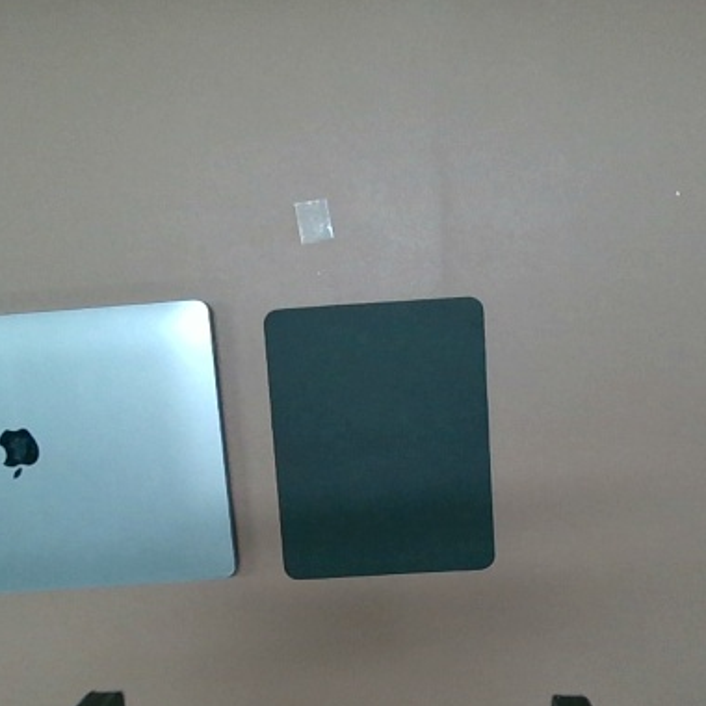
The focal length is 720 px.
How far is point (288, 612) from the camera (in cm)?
56.6
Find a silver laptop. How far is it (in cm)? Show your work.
Position in the image: (26, 450)
Opposite edges: (11, 316), (32, 589)
Apparent span = √((32 - 11)² + (589 - 316)²) = 274 px
Real span ≈ 21.0 cm
Depth = focal length × real span / apparent span = 720 × 21.0 / 274 = 55.2 cm
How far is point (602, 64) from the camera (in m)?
0.506
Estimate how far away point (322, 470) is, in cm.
54.9
